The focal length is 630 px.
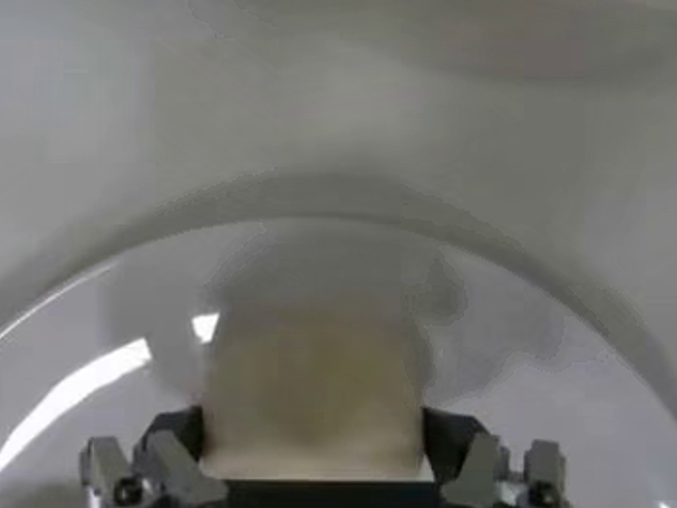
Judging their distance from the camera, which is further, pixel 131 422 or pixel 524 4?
pixel 524 4

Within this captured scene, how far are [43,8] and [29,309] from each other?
124 millimetres

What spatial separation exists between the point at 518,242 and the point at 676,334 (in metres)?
0.072

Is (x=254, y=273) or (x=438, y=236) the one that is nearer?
(x=254, y=273)

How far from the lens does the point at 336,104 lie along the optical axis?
0.253 m

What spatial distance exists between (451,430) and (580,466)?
63 mm

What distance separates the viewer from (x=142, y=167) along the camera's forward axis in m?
0.242

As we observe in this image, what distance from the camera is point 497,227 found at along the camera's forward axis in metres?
0.254

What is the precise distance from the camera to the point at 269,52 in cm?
25.2

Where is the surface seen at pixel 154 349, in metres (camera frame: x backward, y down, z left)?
(-0.221, 0.035, 0.067)

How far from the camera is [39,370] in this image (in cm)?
21.1

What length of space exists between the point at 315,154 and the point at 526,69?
0.303 ft

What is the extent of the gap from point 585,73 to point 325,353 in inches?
6.11

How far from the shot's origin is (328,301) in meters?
0.227

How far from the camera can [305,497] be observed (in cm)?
15.6

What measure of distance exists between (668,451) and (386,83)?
17.2cm

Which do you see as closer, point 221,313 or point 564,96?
point 221,313

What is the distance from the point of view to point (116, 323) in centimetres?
21.6

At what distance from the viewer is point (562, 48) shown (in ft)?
0.869

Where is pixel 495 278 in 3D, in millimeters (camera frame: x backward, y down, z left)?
(-223, 9, -54)

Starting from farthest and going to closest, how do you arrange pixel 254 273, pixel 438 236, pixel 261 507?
1. pixel 438 236
2. pixel 254 273
3. pixel 261 507

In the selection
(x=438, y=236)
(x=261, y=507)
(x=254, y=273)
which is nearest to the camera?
(x=261, y=507)

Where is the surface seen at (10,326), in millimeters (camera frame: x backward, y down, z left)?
(-206, 25, 113)
